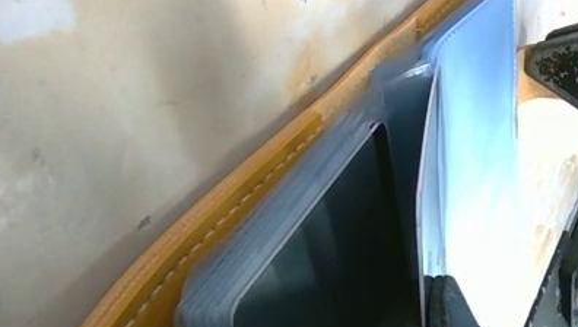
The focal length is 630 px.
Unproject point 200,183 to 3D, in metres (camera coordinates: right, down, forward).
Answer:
(-0.013, 0.003, 0.102)

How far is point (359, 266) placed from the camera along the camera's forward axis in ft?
0.417

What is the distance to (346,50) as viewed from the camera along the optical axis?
0.129 m

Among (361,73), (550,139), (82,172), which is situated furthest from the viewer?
(550,139)

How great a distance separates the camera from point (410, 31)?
5.84 inches

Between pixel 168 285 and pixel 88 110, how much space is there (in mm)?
28

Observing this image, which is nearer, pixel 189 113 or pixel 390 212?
pixel 189 113

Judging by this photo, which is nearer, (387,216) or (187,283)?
(187,283)

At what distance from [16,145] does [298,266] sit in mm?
48

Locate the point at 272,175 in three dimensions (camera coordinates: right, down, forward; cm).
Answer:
(-0.2, 0.2, 11.3)

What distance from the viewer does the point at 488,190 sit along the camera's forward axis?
19.5 cm

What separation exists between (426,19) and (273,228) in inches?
2.94

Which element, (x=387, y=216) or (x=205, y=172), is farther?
(x=387, y=216)

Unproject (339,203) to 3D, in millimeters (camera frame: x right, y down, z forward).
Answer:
(10, 8, 119)

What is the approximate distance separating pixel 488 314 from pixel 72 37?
0.662 feet

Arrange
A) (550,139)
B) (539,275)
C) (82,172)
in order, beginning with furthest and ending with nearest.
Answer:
(539,275) > (550,139) > (82,172)

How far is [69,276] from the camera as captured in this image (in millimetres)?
86

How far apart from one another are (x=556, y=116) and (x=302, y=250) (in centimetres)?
22.1

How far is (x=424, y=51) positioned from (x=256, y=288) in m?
0.071

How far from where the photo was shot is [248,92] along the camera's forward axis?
0.108 meters

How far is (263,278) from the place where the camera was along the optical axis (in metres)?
0.102

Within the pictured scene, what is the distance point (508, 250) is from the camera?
241 millimetres

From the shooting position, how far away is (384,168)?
0.437 ft
